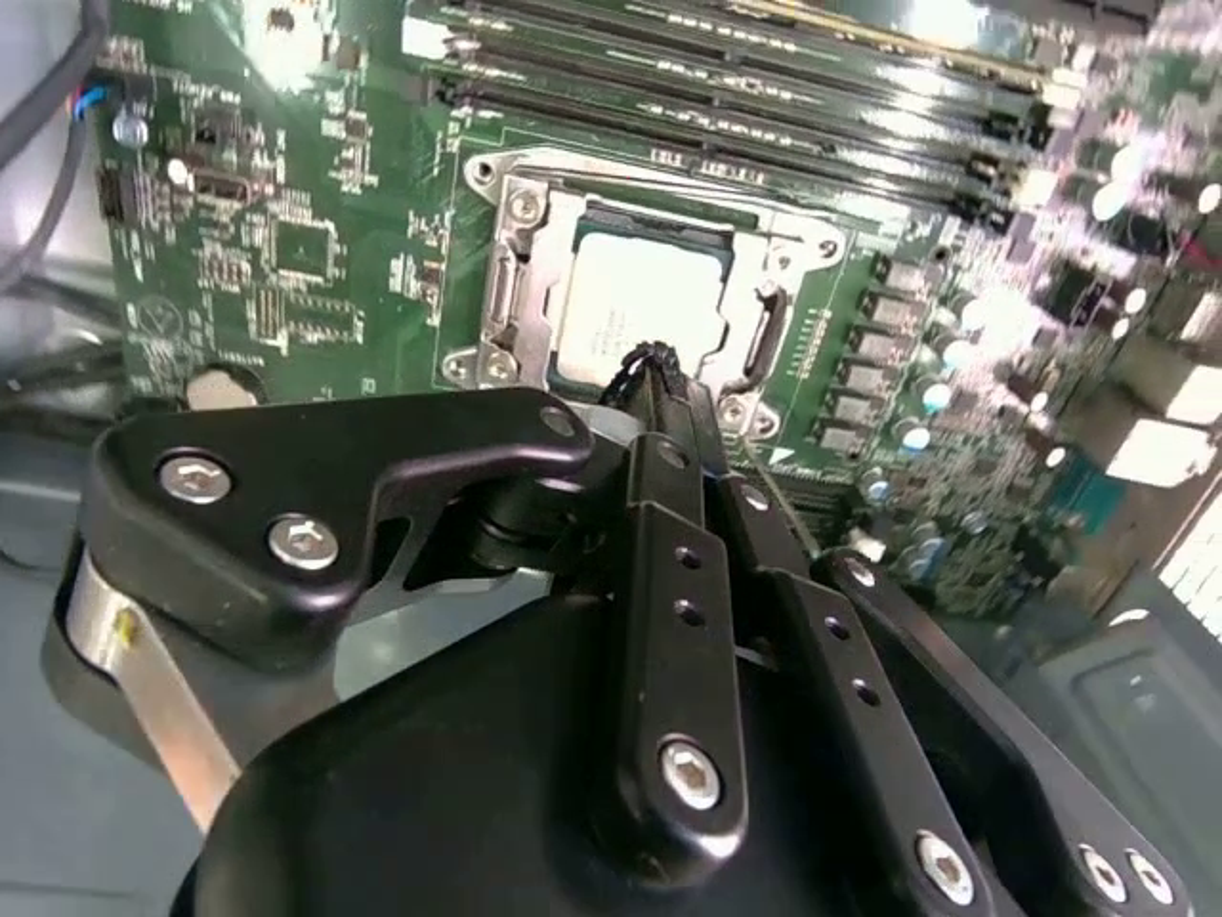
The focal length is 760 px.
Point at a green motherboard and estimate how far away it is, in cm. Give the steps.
Position in the image: (898, 220)
Opposite edges: (125, 308), (1165, 308)
Apparent size = 1165 - 125 = 1040 px
Physical size ≈ 30.0 cm
Distance = focal length * physical size / apparent size = 760 * 30.0 / 1040 = 21.9 cm
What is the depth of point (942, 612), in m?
0.28
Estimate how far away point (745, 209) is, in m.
0.20
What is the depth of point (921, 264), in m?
0.21
